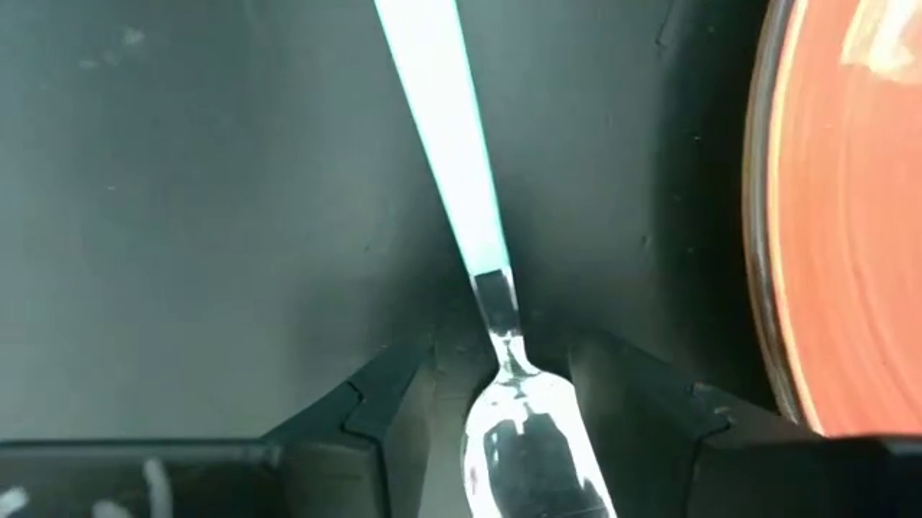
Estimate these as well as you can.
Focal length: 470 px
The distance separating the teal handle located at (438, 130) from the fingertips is 5.2 centimetres.
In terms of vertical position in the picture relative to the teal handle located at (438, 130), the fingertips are further down.
